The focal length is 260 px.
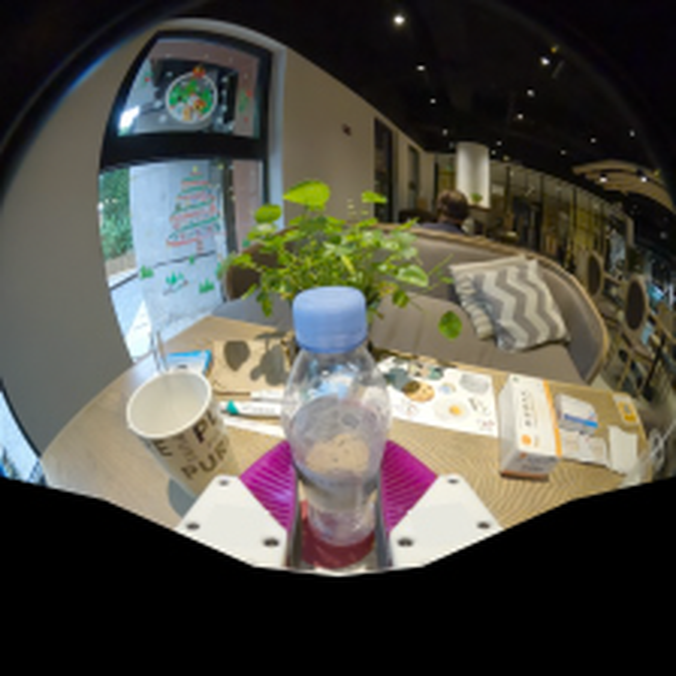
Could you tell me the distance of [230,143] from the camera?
1.096 meters

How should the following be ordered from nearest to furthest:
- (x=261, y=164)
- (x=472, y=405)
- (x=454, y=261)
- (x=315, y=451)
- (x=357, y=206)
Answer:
(x=315, y=451) < (x=472, y=405) < (x=454, y=261) < (x=261, y=164) < (x=357, y=206)

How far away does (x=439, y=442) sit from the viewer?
30.6 cm

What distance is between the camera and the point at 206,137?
0.929 meters

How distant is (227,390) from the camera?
0.377m

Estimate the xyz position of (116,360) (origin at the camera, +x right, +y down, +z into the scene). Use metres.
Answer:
(-0.832, 0.090, 0.704)

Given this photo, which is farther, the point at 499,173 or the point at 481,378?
the point at 499,173

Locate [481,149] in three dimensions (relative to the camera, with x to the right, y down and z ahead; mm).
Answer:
(2586, -3415, 3305)

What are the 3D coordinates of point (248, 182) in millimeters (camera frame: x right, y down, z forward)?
(-566, -961, 1371)

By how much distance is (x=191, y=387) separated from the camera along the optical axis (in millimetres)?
226

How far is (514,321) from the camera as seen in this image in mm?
901

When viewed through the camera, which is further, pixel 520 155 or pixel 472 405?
pixel 520 155

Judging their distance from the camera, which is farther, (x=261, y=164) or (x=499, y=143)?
(x=499, y=143)

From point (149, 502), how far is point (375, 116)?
13.310 feet

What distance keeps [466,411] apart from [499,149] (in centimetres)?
593.5

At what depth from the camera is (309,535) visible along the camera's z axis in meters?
0.198

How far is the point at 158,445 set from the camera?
0.154m

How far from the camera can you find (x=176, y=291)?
1121 millimetres

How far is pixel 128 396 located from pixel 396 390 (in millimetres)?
473

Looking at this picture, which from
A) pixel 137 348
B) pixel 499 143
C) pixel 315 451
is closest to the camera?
pixel 315 451

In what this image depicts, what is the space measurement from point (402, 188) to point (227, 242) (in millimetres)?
3949

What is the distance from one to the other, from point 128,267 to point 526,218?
644.2 centimetres

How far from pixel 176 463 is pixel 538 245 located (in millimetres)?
6508
